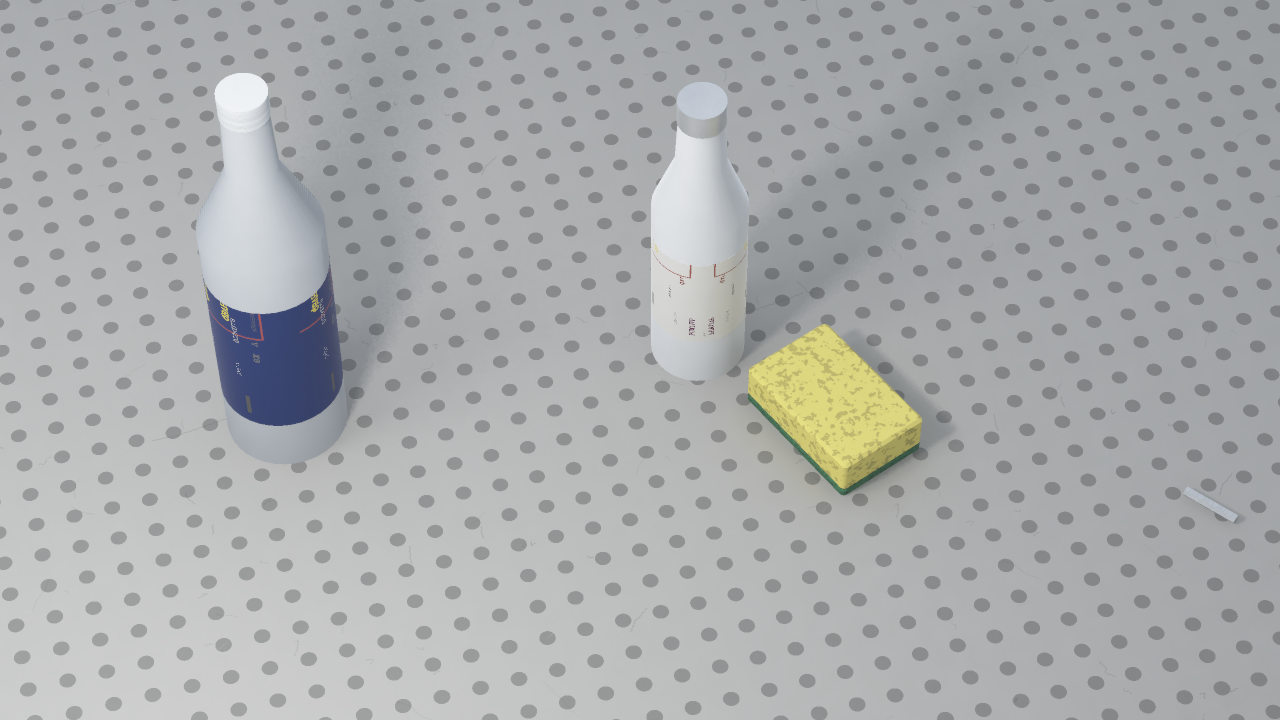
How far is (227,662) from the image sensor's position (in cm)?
197.9

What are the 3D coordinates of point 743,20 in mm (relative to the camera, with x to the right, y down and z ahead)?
(72, -237, 2305)

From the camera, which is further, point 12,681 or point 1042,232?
point 1042,232

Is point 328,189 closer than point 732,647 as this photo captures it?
No

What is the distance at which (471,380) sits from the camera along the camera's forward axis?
2110mm

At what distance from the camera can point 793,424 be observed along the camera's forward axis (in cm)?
206.0

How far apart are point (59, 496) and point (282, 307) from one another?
0.709 feet

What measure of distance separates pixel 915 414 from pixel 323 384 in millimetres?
366

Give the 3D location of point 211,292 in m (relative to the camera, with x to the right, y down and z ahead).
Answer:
(-0.254, -0.040, 1.961)

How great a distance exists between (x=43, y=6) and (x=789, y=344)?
0.61 m

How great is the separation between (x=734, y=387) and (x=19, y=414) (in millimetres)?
454

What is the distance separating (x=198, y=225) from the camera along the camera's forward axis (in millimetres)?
1940

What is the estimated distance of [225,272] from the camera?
192.9cm

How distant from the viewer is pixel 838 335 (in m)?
2.09

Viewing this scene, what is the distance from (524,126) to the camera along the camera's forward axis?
7.364 ft

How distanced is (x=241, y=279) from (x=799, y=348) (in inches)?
14.58

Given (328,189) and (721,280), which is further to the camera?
(328,189)

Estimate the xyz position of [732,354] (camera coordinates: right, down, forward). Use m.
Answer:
(0.059, -0.004, 2.104)

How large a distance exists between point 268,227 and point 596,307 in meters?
0.30

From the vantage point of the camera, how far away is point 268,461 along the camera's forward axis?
6.790 ft

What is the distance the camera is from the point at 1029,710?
1.96 metres
